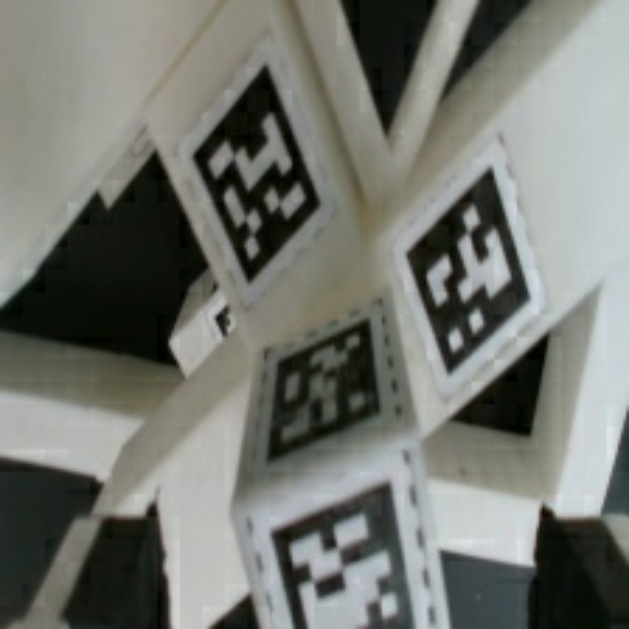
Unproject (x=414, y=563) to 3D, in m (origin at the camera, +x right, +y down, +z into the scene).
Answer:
(0.016, 0.024, 0.076)

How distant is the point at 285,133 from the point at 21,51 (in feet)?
0.18

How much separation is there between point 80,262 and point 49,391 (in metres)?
0.04

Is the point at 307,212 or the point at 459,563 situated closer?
the point at 307,212

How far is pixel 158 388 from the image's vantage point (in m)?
0.21

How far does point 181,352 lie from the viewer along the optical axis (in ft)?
0.67

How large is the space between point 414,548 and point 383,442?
0.50 inches

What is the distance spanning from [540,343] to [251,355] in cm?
15.6

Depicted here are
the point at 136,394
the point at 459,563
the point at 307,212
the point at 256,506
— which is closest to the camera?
the point at 256,506

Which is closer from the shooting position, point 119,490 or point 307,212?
point 307,212

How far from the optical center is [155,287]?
215 mm

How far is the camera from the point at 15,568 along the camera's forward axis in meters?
0.26

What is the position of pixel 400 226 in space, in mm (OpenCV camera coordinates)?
(18, -11, 100)

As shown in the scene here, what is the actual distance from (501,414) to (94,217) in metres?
0.20

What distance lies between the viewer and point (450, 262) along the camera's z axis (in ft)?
0.33

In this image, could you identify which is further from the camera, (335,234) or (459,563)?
(459,563)

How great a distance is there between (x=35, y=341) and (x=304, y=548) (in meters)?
0.20

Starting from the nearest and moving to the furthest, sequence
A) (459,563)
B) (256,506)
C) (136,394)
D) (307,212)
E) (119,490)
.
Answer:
(256,506) < (307,212) < (119,490) < (136,394) < (459,563)

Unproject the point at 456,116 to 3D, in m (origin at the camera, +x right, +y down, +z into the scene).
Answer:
(0.033, -0.026, 0.106)

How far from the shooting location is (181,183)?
3.97 inches

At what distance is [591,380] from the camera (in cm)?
17.8

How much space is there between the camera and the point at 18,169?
0.329ft

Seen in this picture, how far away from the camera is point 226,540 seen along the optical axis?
0.13 meters
